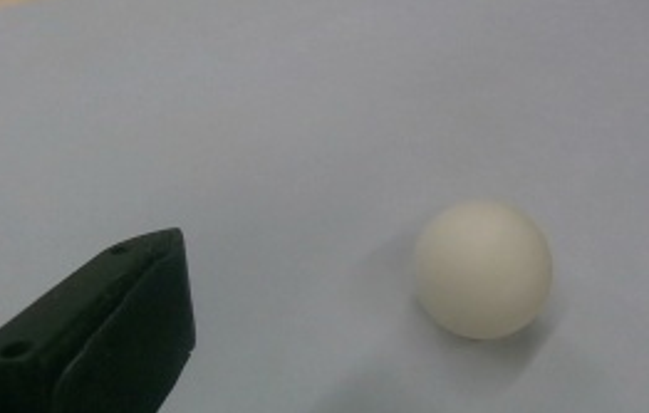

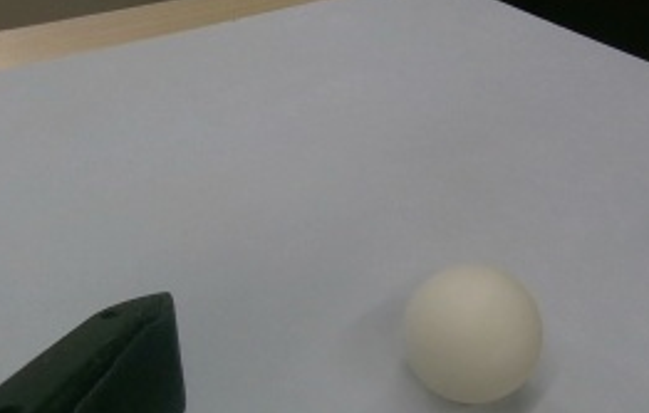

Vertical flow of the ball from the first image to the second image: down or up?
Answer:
down
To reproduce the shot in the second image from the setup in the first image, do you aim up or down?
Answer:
up
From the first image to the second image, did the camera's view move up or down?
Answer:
up
